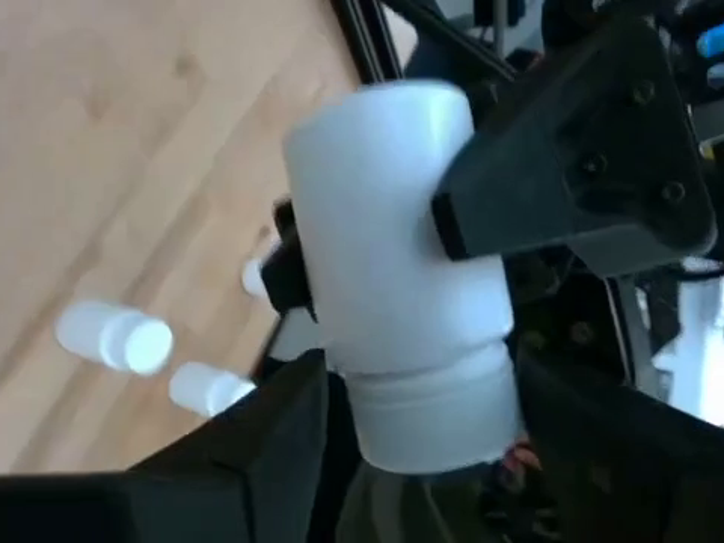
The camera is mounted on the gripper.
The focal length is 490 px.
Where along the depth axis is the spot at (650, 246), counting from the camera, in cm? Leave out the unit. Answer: 11.5
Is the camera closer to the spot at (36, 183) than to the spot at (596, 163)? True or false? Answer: False
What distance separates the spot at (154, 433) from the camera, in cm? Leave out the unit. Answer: 41.4
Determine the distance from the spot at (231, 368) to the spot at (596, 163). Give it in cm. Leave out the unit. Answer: 44.2
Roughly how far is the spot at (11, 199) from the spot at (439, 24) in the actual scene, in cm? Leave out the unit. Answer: 42.2
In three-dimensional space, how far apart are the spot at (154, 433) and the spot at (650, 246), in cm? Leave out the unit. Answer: 41.2
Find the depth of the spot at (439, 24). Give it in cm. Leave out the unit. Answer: 51.0
